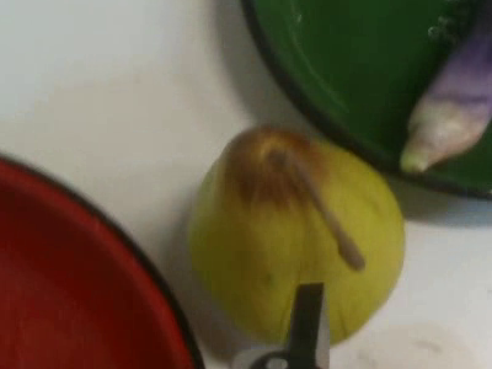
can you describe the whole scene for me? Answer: a yellowish-green pear with a brown top and stem sits on a whitish surface. a red dish with a dark rim is at the lower left, and a green one at the upper right has a purple and white item in it. part of what looks like the gripper pokes in at the bottom.
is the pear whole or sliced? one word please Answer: whole
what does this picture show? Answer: a close view of a pear on a pale surface, between a red dish and a green dish that holds something purple and white.
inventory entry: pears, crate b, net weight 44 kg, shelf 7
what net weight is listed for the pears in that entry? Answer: the listed net weight is 44 kg.
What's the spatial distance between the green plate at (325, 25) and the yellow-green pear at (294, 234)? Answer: 14.4 cm or so.
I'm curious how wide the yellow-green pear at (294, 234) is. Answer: Roughly 7.4 cm.
